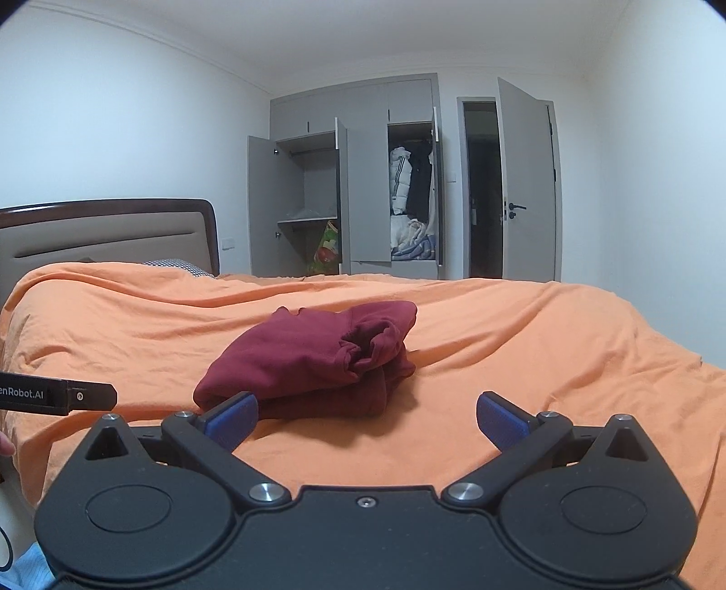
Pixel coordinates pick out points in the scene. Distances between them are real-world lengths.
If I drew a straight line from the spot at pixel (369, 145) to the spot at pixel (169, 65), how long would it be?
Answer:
1.97 m.
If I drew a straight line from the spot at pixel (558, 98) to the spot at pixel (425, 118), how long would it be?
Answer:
1.34 m.
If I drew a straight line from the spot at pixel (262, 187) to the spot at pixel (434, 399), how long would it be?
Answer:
3.28 m.
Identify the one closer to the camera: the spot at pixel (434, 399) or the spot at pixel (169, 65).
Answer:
The spot at pixel (434, 399).
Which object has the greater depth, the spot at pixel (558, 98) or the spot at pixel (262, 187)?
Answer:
The spot at pixel (262, 187).
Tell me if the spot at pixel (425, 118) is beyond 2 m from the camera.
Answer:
Yes.
